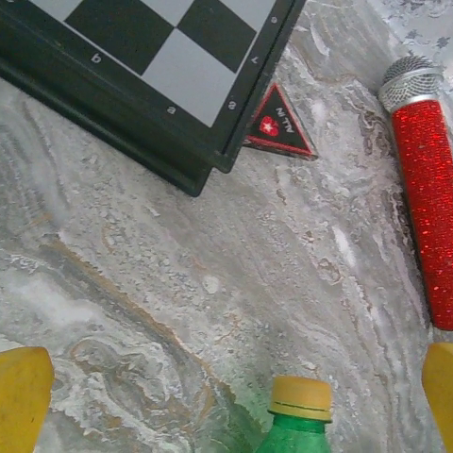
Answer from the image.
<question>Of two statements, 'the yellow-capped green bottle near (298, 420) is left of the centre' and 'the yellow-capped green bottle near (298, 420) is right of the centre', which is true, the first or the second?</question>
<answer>the second</answer>
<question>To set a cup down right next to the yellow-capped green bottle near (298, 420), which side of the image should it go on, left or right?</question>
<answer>right</answer>
